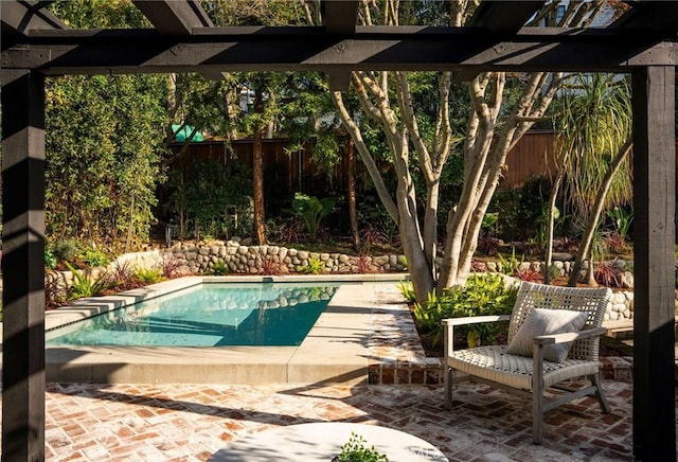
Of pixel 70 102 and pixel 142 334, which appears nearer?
pixel 142 334

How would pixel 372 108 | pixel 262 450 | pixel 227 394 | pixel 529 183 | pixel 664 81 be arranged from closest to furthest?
pixel 262 450, pixel 664 81, pixel 227 394, pixel 372 108, pixel 529 183

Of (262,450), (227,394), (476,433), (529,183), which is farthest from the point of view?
(529,183)

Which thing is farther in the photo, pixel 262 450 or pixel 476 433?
pixel 476 433

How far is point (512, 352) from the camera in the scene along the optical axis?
4.12 m

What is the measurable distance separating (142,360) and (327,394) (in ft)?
5.56

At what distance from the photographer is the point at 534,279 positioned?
9.81 meters

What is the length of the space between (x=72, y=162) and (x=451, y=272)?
7.47 metres

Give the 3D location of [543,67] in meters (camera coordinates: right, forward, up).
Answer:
(1.19, 3.14, 0.95)

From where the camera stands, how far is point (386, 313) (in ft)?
23.9

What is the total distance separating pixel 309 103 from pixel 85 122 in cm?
493

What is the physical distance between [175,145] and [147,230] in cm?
348

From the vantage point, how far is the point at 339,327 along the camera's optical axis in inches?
247

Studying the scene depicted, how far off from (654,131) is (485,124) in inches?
116

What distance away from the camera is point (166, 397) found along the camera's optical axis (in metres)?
4.33

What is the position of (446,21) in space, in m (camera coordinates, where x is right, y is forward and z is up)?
(2.87, 14.41, 5.58)

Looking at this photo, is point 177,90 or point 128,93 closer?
point 128,93

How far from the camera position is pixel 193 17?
10.0 feet

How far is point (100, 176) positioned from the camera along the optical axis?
34.3 ft

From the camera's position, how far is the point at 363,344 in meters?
5.41

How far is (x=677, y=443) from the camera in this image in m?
3.59

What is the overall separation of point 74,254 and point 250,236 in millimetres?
4843

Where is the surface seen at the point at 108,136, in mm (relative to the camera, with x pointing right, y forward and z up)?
(-4509, 10578, 1855)
